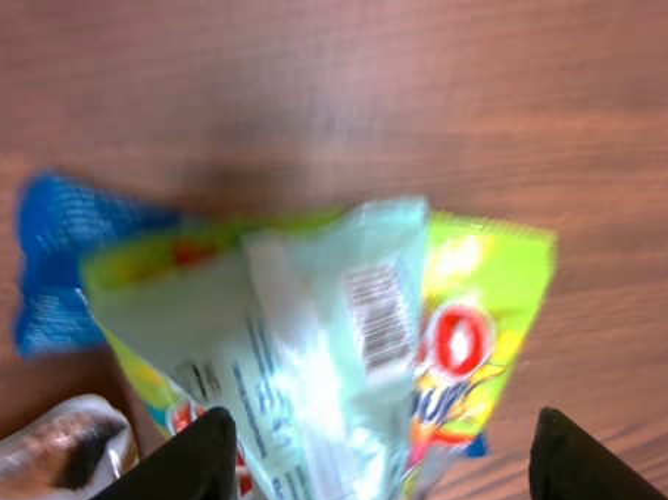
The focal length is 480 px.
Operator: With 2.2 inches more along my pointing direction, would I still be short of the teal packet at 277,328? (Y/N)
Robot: N
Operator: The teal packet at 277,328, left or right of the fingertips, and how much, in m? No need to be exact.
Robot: left 0.02 meters
